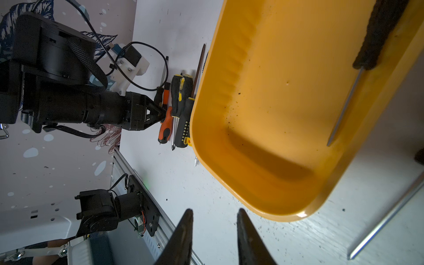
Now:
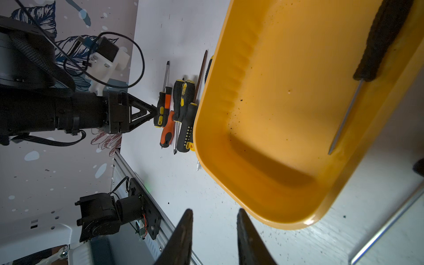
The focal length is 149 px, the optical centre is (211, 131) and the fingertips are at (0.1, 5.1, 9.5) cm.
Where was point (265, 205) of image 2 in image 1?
[262, 198]
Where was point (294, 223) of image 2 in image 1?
[290, 215]
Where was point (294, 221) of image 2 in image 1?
[291, 213]
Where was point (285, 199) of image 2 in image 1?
[282, 192]
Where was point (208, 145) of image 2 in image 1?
[205, 139]
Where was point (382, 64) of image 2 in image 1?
[383, 51]
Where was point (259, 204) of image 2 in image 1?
[256, 198]
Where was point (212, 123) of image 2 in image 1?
[210, 117]
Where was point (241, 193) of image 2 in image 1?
[239, 187]
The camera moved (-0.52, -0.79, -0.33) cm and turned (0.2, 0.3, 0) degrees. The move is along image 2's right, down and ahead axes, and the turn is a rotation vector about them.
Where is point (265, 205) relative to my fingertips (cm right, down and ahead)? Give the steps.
Same point in image 1: (262, 198)
Lens distortion: small
Corrected for the turn = (262, 198) rotated by (-0.2, -0.3, 0) degrees = (261, 199)
Disparity in y = 199 - 205 = -6 px, too small to triangulate
Depth by eye ≈ 15.5 cm
Right of the camera ≈ 5.6 cm
Down from the camera ≈ 7.2 cm
Offset = (right, down, depth) - fingertips = (5.6, 7.2, 15.5) - (0.1, 5.1, 9.5) = (5.5, 2.1, 6.0) cm
Between the fingers? no
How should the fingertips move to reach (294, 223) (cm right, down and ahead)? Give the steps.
Same point in image 1: (290, 215)
Lens distortion: small
Corrected for the turn = (290, 215) rotated by (-0.2, -0.3, 0) degrees = (289, 215)
Disparity in y = 215 - 223 = -8 px, too small to triangulate
Depth by eye ≈ 12.2 cm
Right of the camera ≈ 6.8 cm
Down from the camera ≈ 7.1 cm
Offset = (right, down, depth) - fingertips = (6.8, 7.1, 12.2) - (0.1, 5.1, 9.5) = (6.7, 2.0, 2.7) cm
Between the fingers? no
